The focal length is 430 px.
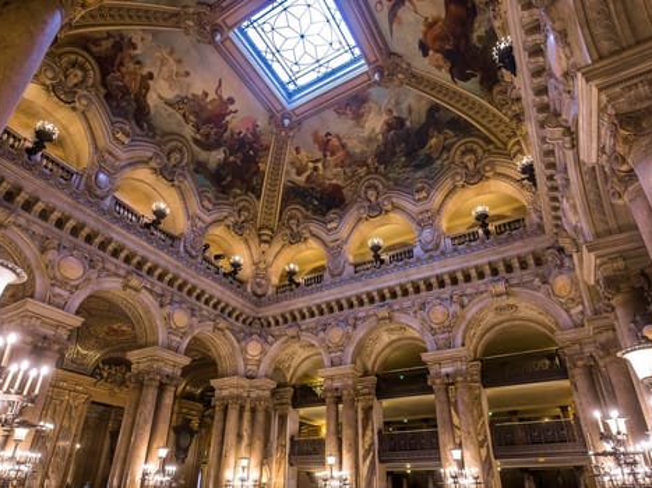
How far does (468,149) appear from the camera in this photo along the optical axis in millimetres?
15059

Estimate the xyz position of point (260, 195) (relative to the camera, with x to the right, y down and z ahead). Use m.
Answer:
(-2.69, -1.97, 17.76)

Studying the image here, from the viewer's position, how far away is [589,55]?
460 centimetres

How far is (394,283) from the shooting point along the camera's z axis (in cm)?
1430

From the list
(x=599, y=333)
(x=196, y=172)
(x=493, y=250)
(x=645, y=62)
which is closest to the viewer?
(x=645, y=62)

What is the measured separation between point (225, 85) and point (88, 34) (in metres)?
4.36

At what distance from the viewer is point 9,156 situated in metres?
10.1

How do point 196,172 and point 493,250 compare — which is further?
point 196,172

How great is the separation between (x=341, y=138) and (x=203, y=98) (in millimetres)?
5269

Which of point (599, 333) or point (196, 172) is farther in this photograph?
point (196, 172)

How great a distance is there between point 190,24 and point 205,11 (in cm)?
60

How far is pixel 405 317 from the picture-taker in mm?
14004

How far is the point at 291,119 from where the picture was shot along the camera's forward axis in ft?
54.7

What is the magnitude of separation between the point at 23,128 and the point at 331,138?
1018cm

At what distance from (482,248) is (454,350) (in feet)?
10.5

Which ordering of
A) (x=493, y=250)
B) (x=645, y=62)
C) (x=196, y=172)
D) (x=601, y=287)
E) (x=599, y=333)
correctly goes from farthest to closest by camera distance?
(x=196, y=172) → (x=493, y=250) → (x=599, y=333) → (x=601, y=287) → (x=645, y=62)

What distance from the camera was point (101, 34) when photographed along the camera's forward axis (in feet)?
41.4

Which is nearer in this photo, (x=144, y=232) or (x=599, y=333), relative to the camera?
(x=599, y=333)

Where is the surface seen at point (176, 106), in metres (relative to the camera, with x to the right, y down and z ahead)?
(-5.20, -4.78, 15.02)

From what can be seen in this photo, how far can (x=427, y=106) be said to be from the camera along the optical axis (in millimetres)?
15288

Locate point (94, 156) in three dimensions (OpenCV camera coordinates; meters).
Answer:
(-6.95, -2.62, 12.92)

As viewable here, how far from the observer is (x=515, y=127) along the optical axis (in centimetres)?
1275

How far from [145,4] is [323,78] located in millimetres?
6091
